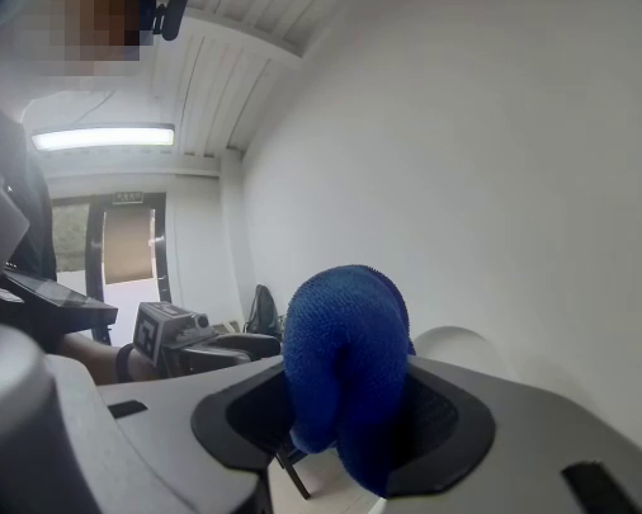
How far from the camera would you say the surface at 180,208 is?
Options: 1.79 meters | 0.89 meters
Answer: 1.79 meters
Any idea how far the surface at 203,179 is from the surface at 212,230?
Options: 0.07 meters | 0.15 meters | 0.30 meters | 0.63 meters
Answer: 0.63 meters
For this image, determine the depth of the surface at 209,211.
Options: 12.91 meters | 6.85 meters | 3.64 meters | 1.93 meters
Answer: 1.93 meters
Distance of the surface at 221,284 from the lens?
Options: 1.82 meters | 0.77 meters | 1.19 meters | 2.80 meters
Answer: 1.82 meters
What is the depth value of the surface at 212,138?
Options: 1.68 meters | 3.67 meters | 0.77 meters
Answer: 1.68 meters
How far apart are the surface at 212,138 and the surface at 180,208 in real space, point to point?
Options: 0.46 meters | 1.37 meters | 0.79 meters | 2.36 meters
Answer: 0.79 meters
